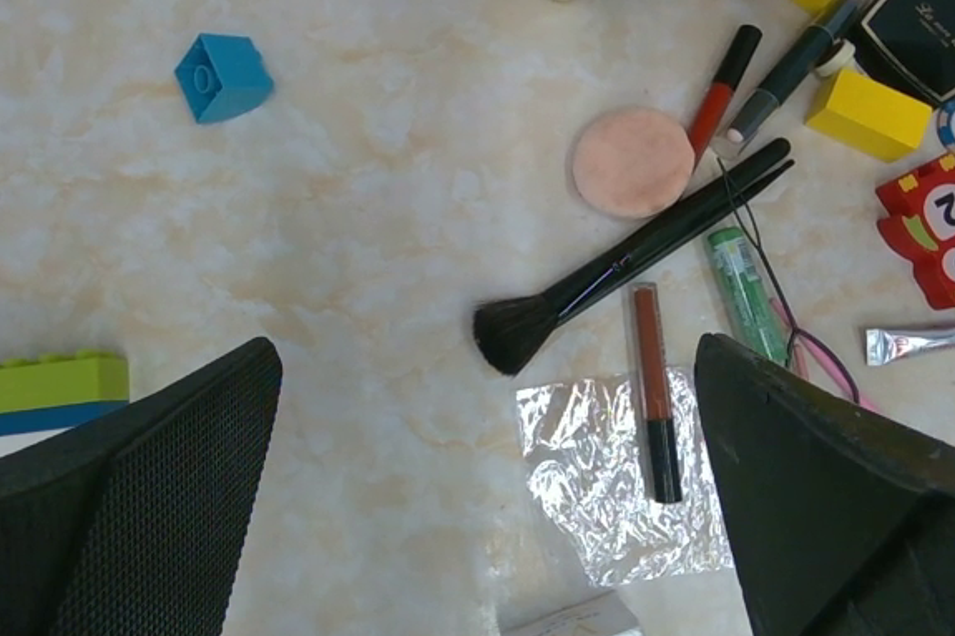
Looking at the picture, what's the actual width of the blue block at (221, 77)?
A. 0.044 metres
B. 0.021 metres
A

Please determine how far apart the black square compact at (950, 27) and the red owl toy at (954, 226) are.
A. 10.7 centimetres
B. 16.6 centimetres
A

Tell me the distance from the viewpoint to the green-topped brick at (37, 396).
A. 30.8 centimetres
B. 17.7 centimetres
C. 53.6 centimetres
A

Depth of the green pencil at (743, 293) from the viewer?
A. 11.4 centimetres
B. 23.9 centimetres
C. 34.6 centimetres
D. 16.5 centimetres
C

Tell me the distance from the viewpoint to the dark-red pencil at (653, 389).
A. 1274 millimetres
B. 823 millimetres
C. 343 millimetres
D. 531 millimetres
C

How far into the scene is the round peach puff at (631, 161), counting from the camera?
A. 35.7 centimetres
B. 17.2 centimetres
A

